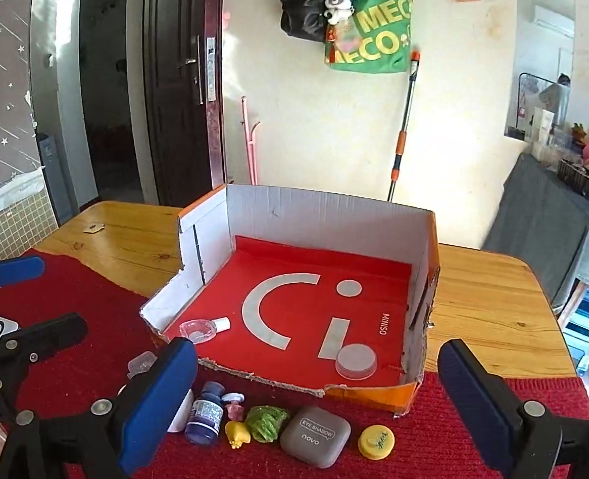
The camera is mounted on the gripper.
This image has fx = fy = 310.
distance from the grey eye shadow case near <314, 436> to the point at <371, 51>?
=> About 1192 mm.
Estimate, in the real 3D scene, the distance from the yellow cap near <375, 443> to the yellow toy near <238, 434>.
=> About 112 mm.
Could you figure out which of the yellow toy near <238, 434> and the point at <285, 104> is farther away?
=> The point at <285, 104>.
